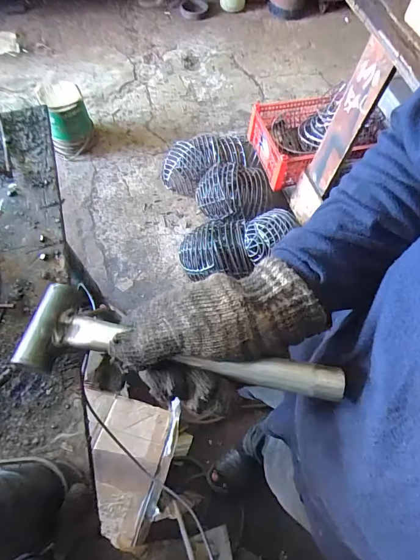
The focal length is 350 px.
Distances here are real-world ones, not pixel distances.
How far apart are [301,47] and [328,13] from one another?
0.301 meters

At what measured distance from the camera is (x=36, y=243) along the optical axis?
0.369 meters

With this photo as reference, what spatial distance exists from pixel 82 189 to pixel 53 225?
3.910ft

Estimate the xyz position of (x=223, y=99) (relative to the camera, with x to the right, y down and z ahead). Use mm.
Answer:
(66, -912, 1778)

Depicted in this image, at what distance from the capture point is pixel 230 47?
193.7cm

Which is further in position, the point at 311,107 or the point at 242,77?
the point at 242,77

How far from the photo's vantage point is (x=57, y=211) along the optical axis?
38.4 centimetres

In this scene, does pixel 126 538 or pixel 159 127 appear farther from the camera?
pixel 159 127

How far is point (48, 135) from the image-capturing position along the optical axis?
1.395 feet

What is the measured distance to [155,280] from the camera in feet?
4.393

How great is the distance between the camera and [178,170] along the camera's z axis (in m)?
1.478

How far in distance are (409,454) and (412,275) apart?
0.108 meters

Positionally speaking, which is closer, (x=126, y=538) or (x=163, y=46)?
(x=126, y=538)

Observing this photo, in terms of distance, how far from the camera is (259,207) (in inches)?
53.51

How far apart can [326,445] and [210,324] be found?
0.140m

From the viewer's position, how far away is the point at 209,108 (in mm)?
1740

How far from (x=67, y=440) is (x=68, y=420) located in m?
0.016

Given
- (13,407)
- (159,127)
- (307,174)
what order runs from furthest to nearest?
1. (159,127)
2. (307,174)
3. (13,407)

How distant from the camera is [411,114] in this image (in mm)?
271

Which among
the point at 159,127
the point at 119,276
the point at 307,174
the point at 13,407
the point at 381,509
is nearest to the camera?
the point at 381,509

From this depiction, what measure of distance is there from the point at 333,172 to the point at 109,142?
3.269 ft

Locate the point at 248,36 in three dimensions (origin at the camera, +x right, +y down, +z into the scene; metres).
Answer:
(0.217, -1.365, 1.974)

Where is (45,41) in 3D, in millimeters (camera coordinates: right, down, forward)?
(-857, -1242, 1839)
